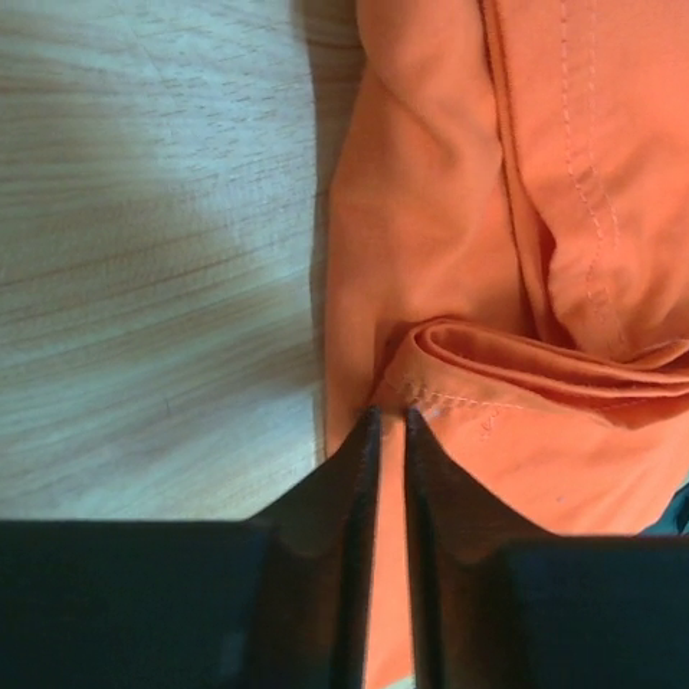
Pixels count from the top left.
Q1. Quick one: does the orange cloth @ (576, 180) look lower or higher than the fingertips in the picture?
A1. The orange cloth @ (576, 180) is higher in the picture.

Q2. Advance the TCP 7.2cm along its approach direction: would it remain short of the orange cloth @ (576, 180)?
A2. No.

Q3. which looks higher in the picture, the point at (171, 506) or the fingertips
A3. In the picture, the fingertips appear higher than the point at (171, 506).

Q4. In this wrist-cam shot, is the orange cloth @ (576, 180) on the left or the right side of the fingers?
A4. That's right.

